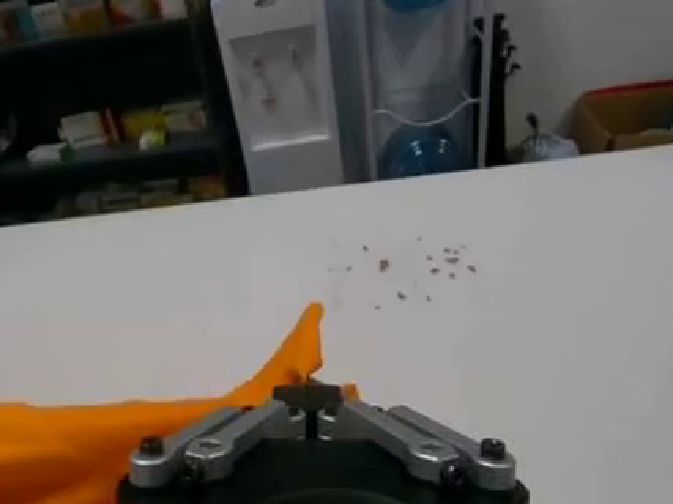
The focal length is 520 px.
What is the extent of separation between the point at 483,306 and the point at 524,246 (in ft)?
0.272

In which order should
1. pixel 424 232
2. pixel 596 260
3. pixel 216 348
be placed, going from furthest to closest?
pixel 424 232 > pixel 596 260 > pixel 216 348

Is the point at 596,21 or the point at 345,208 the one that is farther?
the point at 596,21

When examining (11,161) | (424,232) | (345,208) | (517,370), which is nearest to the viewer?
(517,370)

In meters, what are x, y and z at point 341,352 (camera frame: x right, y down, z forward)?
(0.002, 0.070, 0.361)

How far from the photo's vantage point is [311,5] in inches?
53.37

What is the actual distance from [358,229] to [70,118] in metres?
1.618

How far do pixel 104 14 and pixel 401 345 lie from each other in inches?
65.17

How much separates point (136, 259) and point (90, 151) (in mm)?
1422

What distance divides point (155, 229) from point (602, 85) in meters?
1.828

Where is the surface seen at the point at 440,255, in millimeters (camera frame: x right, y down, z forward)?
(85, 4, 442)

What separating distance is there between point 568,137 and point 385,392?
1896 mm

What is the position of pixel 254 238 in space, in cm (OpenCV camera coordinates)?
(-8.1, -1.3, 49.9)

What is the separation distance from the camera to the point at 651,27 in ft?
5.893

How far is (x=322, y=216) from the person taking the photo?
51.8cm

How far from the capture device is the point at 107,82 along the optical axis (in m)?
1.772

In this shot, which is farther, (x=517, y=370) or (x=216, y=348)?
(x=216, y=348)

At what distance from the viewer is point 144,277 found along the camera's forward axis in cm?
46.3

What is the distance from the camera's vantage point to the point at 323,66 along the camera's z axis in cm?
145.8

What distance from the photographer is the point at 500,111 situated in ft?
5.839

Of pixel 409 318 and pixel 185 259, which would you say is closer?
pixel 409 318

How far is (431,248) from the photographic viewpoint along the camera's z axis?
1.489ft

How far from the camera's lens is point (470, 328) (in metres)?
0.369
